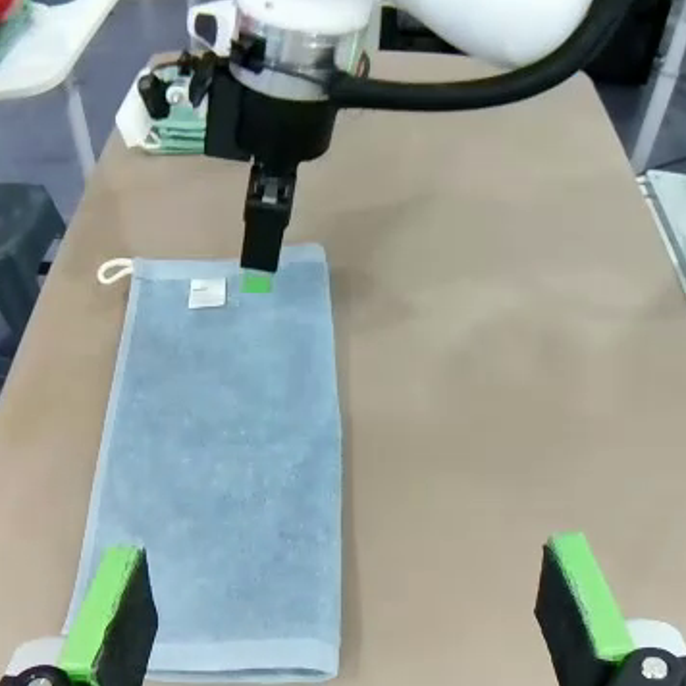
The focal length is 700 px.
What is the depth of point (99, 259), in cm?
62.4
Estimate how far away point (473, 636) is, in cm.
41.9
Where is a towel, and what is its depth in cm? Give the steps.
Position in the image: (220, 451)
Endpoints: (99, 464), (340, 464)
Apparent size = 340 - 99 = 241 px
Physical size ~ 17.6 cm
Depth = focal length * physical size / apparent size = 700 * 17.6 / 241 = 51.1 cm
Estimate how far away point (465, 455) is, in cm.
50.2
